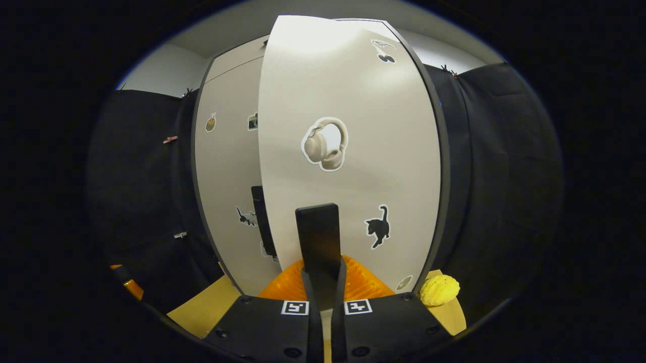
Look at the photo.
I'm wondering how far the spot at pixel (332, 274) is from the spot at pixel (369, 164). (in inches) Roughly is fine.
Roughly 4 in
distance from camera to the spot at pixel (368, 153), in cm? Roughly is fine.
Roughly 13 cm
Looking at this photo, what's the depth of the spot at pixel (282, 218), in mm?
Roughly 123 mm
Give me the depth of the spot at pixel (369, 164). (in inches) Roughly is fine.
Roughly 5 in
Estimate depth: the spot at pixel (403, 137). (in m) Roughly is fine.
Roughly 0.14 m
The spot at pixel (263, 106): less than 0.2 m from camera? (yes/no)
Yes
